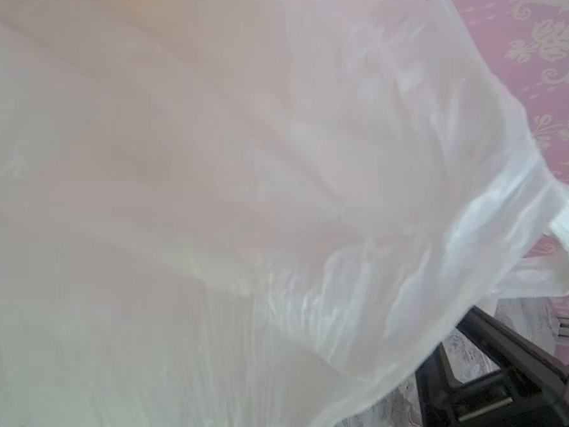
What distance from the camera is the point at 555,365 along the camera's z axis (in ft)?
0.84

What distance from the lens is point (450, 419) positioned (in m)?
0.25

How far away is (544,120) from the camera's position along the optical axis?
0.72 meters

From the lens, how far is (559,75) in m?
0.67

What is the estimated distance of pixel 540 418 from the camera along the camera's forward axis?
0.747 ft
